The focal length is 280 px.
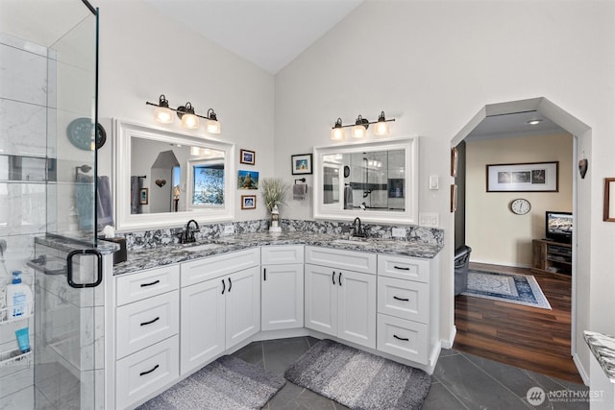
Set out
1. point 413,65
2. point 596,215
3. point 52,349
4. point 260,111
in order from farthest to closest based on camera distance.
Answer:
point 260,111 > point 413,65 > point 596,215 > point 52,349

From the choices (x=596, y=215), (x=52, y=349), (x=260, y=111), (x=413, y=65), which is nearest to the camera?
(x=52, y=349)

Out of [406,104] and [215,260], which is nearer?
[215,260]

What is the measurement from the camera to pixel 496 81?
2283 mm

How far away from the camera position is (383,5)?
279 cm

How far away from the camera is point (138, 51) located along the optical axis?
223cm

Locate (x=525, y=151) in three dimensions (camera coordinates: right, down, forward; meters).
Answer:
(3.98, -0.98, 5.20)

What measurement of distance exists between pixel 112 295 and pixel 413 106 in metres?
2.74

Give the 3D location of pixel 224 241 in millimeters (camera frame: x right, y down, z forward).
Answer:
(-762, 335, 2605)

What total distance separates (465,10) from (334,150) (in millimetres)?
1637

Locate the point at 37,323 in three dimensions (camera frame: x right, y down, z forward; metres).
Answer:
(-1.41, 0.62, 1.48)

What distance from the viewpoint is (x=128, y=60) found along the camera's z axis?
85.4 inches

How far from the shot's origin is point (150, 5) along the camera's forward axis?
2299 mm

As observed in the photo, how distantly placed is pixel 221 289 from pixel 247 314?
0.39 meters

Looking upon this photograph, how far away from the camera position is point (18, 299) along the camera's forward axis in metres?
1.43

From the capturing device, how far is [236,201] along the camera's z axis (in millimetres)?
3064

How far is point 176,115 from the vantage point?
2508 millimetres

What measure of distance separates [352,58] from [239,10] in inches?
46.6

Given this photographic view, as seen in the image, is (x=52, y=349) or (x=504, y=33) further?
(x=504, y=33)

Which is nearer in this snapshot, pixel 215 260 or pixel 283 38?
pixel 215 260

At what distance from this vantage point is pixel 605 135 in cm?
193

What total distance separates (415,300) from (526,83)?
1863 mm

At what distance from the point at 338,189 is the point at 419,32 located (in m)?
1.66
